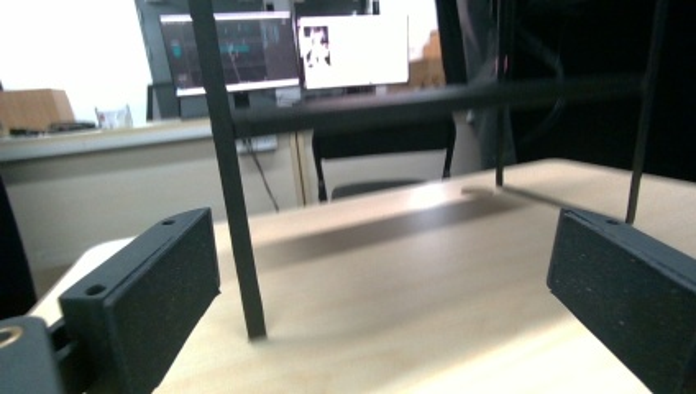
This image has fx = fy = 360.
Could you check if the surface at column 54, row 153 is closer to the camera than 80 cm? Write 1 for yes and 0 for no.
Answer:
0
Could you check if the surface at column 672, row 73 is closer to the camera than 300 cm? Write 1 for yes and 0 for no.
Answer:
1
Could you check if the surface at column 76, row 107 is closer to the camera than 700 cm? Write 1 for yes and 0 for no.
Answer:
1
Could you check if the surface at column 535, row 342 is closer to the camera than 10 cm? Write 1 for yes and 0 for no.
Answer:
0
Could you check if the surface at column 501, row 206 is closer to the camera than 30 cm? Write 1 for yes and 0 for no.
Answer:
0
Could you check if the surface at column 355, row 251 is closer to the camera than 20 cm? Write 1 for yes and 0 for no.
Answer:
0
